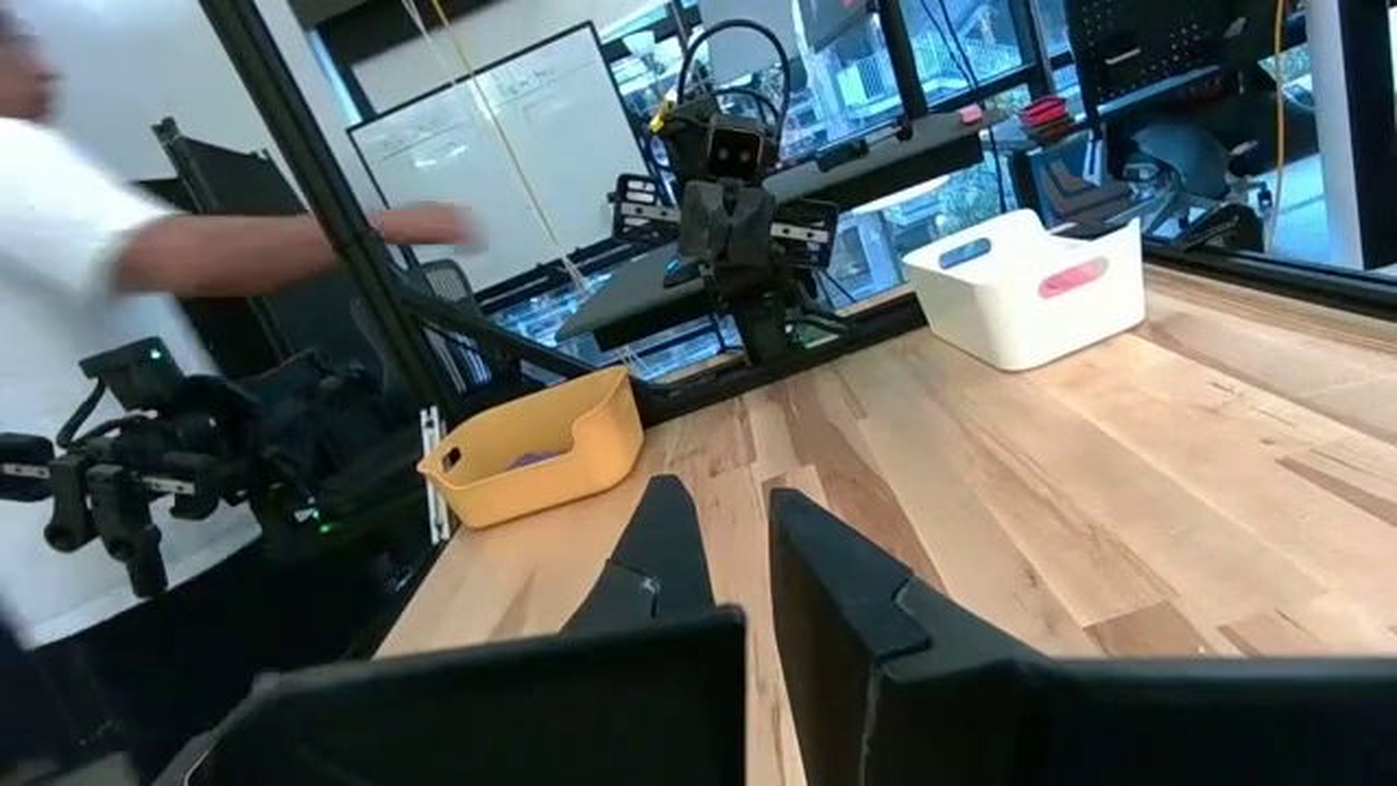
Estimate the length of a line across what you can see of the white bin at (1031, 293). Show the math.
Actual span ~ 19.4 cm
Edges: (929, 327), (1140, 242)
Apparent span = sqrt((1140 - 929)**2 + (327 - 242)**2) = 227 px
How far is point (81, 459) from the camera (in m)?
0.629
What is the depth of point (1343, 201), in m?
2.087
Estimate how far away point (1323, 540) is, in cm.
30.4
